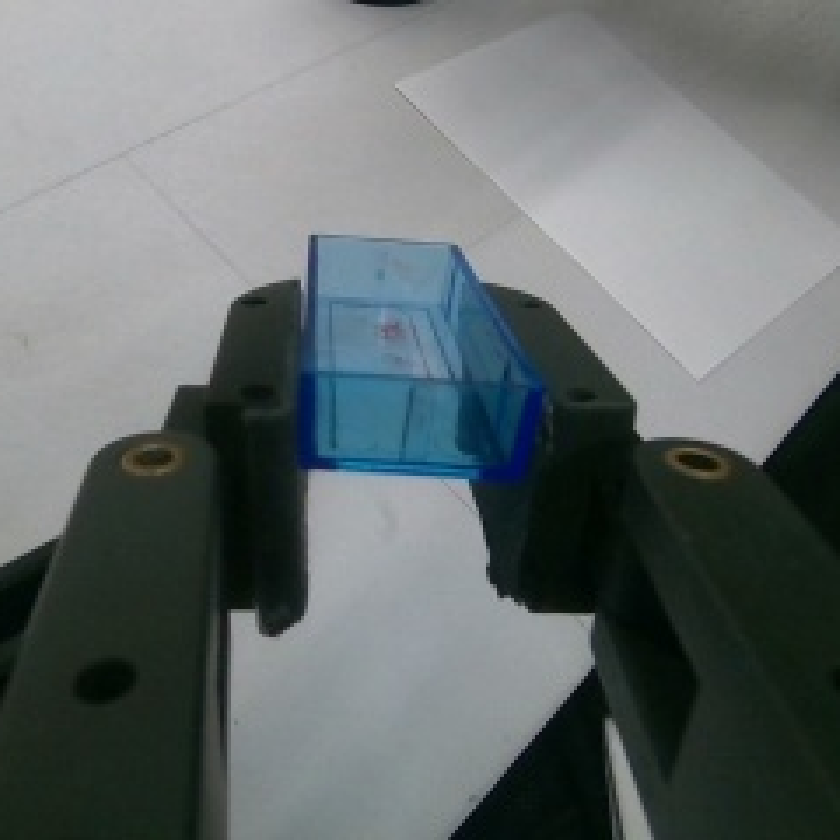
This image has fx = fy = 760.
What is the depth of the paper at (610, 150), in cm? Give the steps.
Physical size ≈ 14.5 cm
Edge pixels: (500, 43), (779, 313)
Apparent size = √((779 − 500)² + (313 − 43)²) = 388 px
Depth = focal length × physical size / apparent size = 760 × 14.5 / 388 = 28.4 cm
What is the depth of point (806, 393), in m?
0.238
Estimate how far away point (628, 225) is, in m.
0.259
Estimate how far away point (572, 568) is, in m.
0.093
